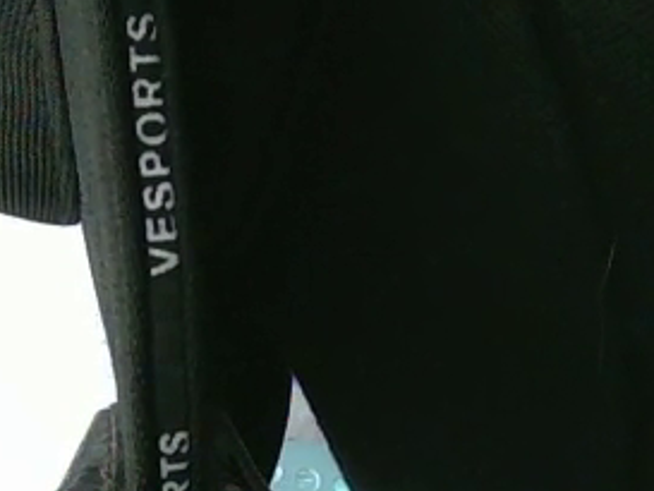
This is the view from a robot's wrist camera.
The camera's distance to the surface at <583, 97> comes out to 17cm.
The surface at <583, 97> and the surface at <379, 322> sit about 6cm from each other.
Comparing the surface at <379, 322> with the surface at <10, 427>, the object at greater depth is the surface at <10, 427>.
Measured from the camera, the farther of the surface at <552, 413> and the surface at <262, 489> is the surface at <552, 413>.
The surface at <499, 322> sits 18cm from the camera.
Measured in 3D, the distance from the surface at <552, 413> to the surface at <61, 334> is 53cm.
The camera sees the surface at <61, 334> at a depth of 66cm.
